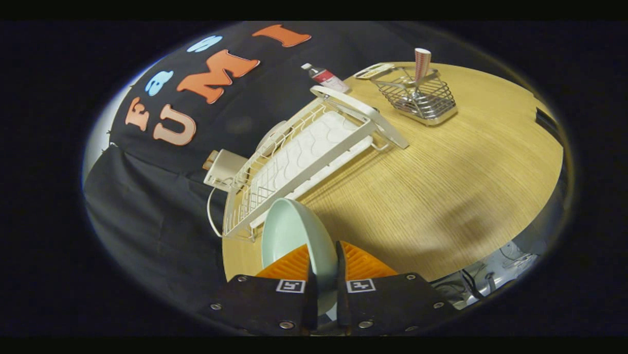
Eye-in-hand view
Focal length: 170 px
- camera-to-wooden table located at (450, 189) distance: 15.1 cm
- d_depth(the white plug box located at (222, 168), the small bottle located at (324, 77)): 14.4 cm
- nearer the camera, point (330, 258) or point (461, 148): Point (330, 258)
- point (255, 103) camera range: 68.5 cm
